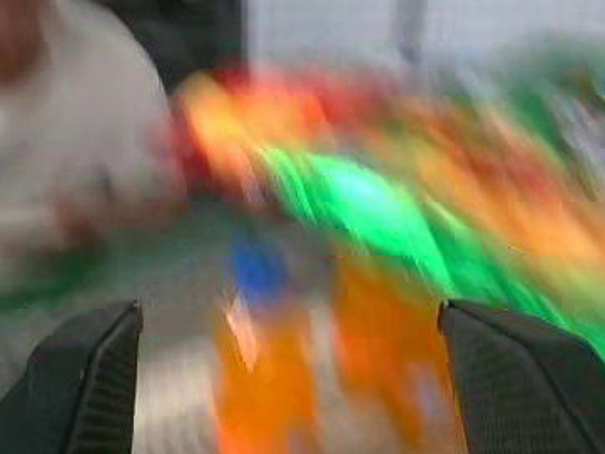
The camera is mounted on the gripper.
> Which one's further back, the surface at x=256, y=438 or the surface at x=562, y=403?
That would be the surface at x=256, y=438.
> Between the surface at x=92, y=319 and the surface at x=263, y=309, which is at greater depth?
That's the surface at x=263, y=309.
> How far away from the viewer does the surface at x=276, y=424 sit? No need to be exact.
Depth: 370mm.
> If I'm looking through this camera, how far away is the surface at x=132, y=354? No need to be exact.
Looks like 89mm.
